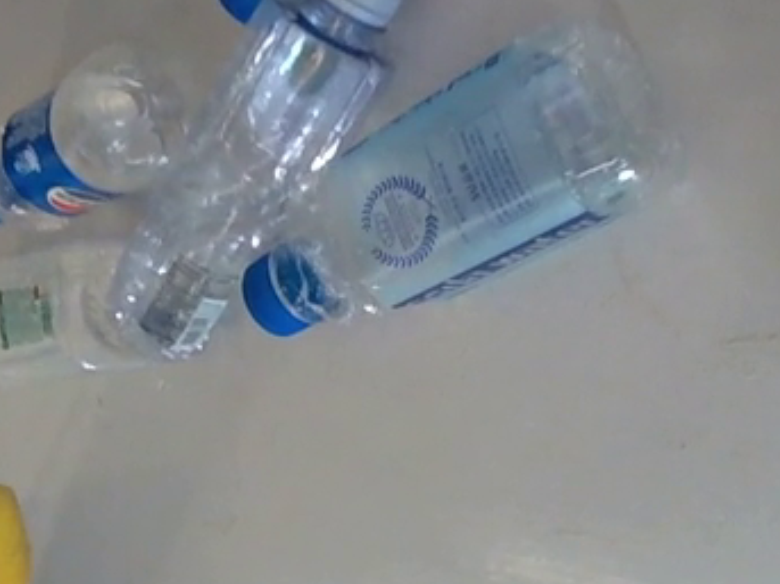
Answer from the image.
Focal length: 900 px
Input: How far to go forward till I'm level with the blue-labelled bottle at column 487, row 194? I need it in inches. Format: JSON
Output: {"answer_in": 6.7}
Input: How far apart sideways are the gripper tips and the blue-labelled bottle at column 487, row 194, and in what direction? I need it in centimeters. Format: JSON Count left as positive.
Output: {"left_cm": -1.9}
